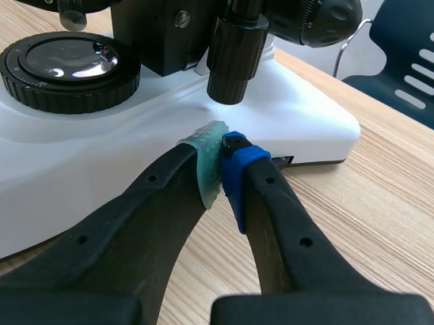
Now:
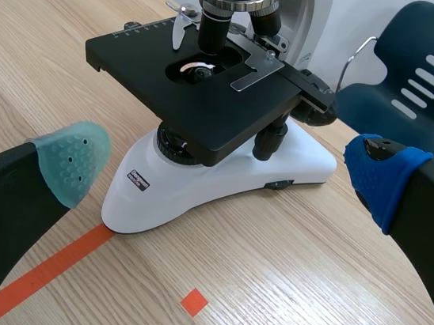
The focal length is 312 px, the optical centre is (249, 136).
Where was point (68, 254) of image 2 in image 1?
out of view
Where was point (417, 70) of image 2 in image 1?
[421, 52]
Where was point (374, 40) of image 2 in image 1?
[369, 23]
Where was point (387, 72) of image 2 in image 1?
[387, 58]
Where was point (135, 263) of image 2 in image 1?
out of view
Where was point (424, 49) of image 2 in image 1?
[427, 27]
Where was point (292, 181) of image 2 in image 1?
[291, 158]
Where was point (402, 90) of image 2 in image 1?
[406, 78]
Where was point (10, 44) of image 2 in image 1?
out of view
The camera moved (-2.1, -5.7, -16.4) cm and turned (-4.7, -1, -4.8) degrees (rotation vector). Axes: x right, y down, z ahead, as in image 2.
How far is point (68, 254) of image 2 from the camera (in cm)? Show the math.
Match in image 1: out of view, so can't triangulate
Estimated depth: about 29.1 cm
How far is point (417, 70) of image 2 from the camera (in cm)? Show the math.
Match in image 1: (421, 52)
Lens distortion: small
With the camera's turn undone = (421, 52) rotated by (4.7, 1, 4.8) degrees = (440, 39)
Disparity in y = 39 - 70 = -31 px
Pixels from centre = 39 - 136 = -97 px
Depth = (focal length * move down - pixels from centre * move ahead) / disparity = (312 * (-5.7) - (-97) * (-16.4)) / (-31) = (-1778.4 - 1590.8) / (-31) = -3369.2 / (-31) = 108.7 cm
